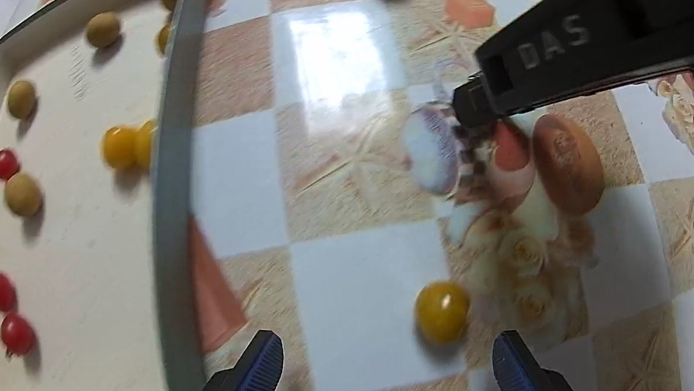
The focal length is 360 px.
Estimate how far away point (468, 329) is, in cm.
14.7
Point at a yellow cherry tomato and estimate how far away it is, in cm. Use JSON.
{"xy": [441, 312], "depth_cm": 13.1}
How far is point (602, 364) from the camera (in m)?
0.147
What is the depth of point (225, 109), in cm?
15.7
